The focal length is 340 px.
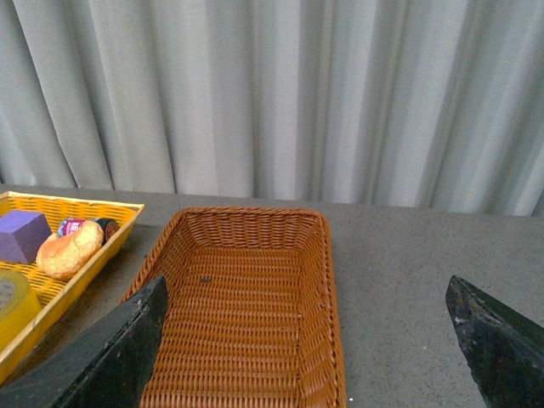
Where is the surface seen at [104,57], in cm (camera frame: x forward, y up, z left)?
(57.8, 26.0, 29.0)

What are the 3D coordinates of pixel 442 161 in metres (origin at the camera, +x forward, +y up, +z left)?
(0.678, 0.095, -0.342)

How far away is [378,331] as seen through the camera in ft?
1.38

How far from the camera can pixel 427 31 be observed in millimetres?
552

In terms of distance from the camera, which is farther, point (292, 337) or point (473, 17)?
point (473, 17)

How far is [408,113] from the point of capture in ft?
2.05

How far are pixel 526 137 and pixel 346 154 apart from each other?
32.9 cm

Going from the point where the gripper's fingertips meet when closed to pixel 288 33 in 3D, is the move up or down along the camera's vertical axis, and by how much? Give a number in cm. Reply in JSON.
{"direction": "up", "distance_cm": 31.3}

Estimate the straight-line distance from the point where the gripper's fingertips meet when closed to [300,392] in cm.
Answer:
29.3

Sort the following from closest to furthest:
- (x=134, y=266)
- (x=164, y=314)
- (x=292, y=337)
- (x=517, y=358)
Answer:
(x=517, y=358) → (x=164, y=314) → (x=292, y=337) → (x=134, y=266)

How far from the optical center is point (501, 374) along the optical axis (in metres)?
0.08

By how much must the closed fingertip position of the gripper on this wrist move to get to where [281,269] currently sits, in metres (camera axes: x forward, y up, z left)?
(0.399, -0.068, -0.005)

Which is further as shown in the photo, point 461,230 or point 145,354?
point 461,230

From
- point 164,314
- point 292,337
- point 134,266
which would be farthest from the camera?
point 134,266

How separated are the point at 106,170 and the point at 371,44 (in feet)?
1.93

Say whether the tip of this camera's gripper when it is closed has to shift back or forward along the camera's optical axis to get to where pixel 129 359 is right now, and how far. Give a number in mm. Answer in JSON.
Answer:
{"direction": "back", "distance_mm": 23}

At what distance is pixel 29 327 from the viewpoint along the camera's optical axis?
0.35 meters

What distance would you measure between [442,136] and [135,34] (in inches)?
22.85

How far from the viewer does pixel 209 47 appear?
0.56 metres

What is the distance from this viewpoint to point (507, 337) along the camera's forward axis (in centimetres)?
7.6

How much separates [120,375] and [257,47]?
0.61 meters

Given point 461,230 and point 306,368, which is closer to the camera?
point 306,368

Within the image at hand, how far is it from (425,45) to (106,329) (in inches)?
25.26

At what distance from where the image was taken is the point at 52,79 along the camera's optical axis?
604mm

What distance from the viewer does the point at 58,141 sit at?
695 mm

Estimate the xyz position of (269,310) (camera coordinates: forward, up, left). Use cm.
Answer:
(43.2, -13.1, 0.4)

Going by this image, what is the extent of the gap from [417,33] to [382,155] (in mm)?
228
